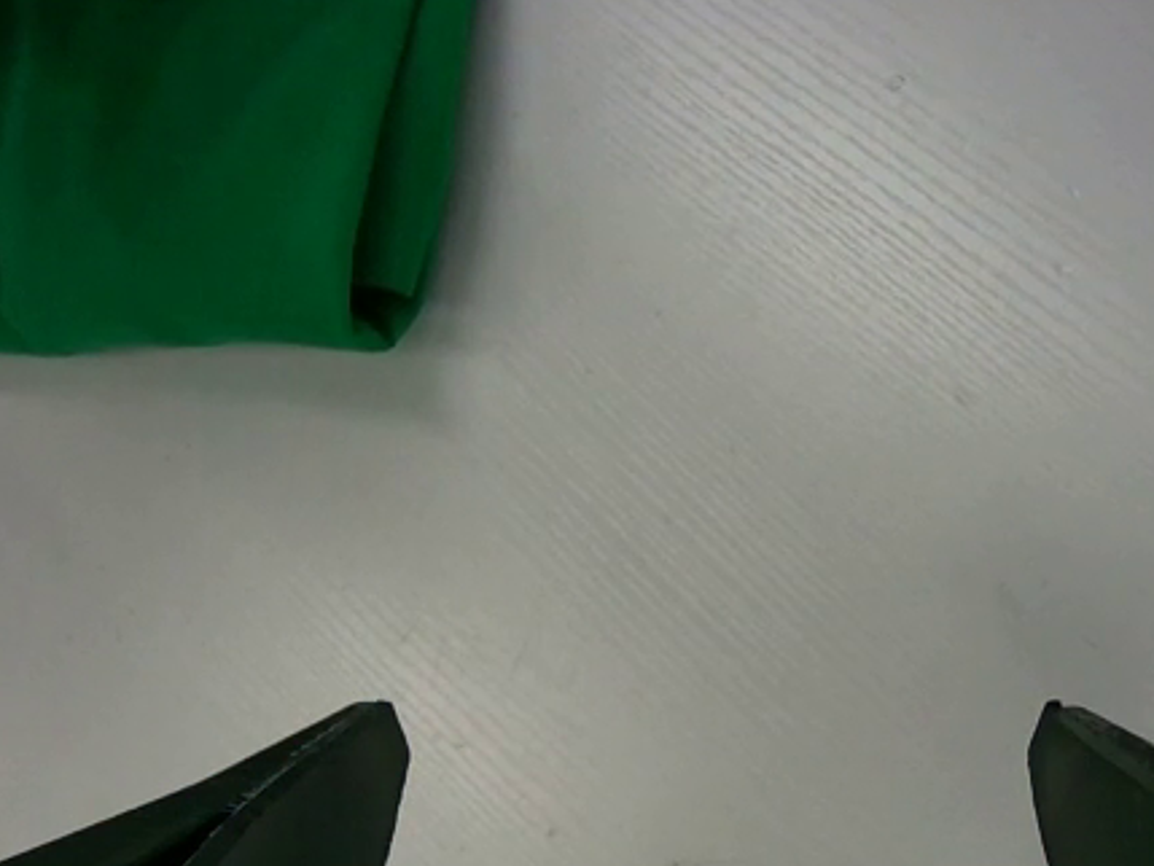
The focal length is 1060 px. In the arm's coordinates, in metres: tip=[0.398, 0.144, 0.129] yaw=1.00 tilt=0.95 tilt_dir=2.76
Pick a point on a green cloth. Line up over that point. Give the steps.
Green cloth: pixel (200, 165)
Going straight down, the gripper lands at: (842, 695)
Offset right in the image ≈ -0.168 m
Offset up in the image ≈ 0.144 m
Image right, in the arm's axes = (cos(yaw), sin(yaw)) = (cos(1.00), sin(1.00)) = (0.540, 0.841)
Image up, in the arm's axes = (-sin(yaw), cos(yaw)) = (-0.841, 0.540)
Move = offset right · image right + offset up · image up = -0.168 · (0.540, 0.841) + 0.144 · (-0.841, 0.540) = (-0.212, -0.064) m
New position = tip + move = (0.398, 0.144) + (-0.212, -0.064) = (0.186, 0.080) m
Distance to move = √((-0.212)² + (-0.064)²) = 0.221 m
Lined up already (within 0.02 m)? 0.221 ≥ 0.02, so no
